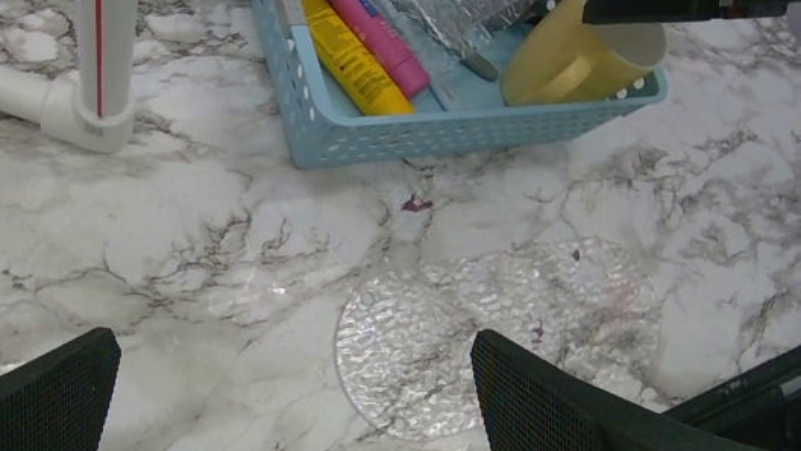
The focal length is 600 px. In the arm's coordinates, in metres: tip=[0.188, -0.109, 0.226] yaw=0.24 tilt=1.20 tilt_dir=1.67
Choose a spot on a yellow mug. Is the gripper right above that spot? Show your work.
Yellow mug: at (569, 59)
Going straight down, the gripper lands at: (180, 407)
Offset right in the picture ≈ 0.239 m
Offset up in the picture ≈ 0.235 m
Picture right, in the arm's axes = (cos(yaw), sin(yaw)) = (cos(0.24), sin(0.24)) = (0.971, 0.238)
Picture up, in the arm's axes = (-sin(yaw), cos(yaw)) = (-0.238, 0.971)
Move = offset right × picture right + offset up × picture up = 0.239 × (0.971, 0.238) + 0.235 × (-0.238, 0.971) = (0.176, 0.285) m
Goal = tip + move = (0.188, -0.109) + (0.176, 0.285) = (0.364, 0.176) m
Distance to move = √(0.176² + 0.285²) = 0.335 m
Lined up (within 0.02 m)? 0.335 ≥ 0.02, so no
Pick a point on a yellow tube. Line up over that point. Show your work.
Yellow tube: at (343, 55)
Going straight down, the gripper lands at: (180, 407)
Offset right in the picture ≈ 0.092 m
Offset up in the picture ≈ 0.241 m
Picture right, in the arm's axes = (cos(yaw), sin(yaw)) = (cos(0.24), sin(0.24)) = (0.971, 0.238)
Picture up, in the arm's axes = (-sin(yaw), cos(yaw)) = (-0.238, 0.971)
Move = offset right × picture right + offset up × picture up = 0.092 × (0.971, 0.238) + 0.241 × (-0.238, 0.971) = (0.032, 0.256) m
Goal = tip + move = (0.188, -0.109) + (0.032, 0.256) = (0.220, 0.147) m
Distance to move = √(0.032² + 0.256²) = 0.258 m
Lined up to begin with (within 0.02 m)? 0.258 ≥ 0.02, so no
